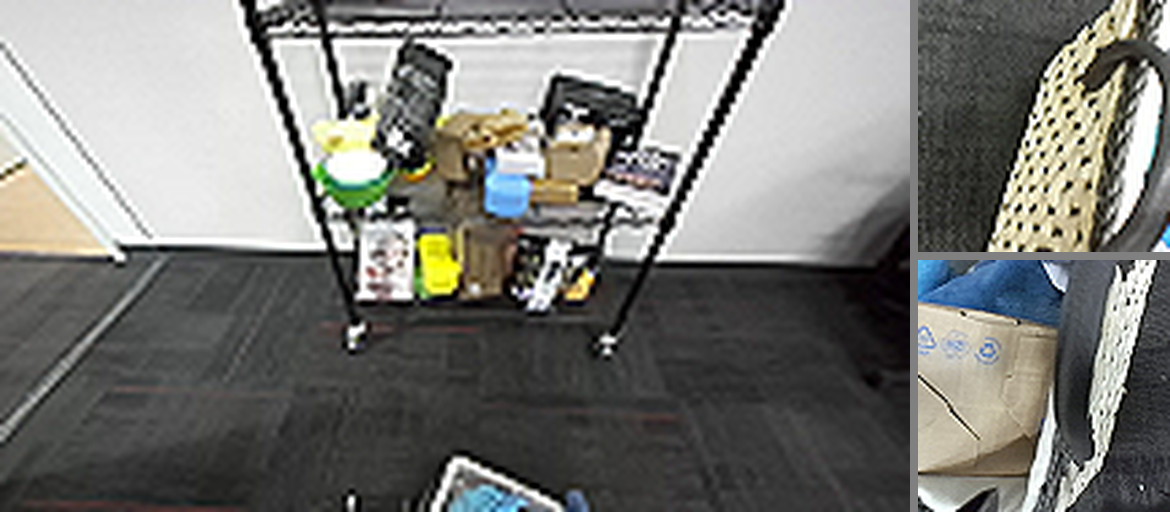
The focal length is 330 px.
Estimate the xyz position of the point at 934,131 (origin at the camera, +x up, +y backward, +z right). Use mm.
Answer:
(-5, -301, -101)

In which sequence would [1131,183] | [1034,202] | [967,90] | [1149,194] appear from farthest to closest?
[967,90], [1034,202], [1131,183], [1149,194]

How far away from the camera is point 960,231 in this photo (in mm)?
288

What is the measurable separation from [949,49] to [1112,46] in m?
0.190

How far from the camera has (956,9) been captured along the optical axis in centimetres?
34.1

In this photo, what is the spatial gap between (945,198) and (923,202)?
19 mm

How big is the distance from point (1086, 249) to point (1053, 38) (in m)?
0.266

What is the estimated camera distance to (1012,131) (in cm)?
33.0

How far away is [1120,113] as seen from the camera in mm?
181

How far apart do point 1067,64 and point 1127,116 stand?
12.2 cm

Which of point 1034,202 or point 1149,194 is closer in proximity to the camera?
point 1149,194

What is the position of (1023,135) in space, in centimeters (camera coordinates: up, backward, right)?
(-1.0, -33.3, -2.1)

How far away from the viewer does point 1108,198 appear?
0.167 m

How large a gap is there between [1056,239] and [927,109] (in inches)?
7.10

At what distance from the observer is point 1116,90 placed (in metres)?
0.193

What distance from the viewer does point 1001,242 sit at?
10.31 inches

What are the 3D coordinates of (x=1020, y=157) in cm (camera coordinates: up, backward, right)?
(-3.0, -31.1, -2.3)

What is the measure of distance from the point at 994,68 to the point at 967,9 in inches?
2.72

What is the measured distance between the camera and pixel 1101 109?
0.205 metres

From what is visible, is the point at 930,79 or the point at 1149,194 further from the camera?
the point at 930,79

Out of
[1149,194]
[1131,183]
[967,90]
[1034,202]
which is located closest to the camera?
[1149,194]

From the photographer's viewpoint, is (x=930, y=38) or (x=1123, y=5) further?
(x=930, y=38)

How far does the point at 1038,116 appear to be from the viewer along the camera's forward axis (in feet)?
1.001
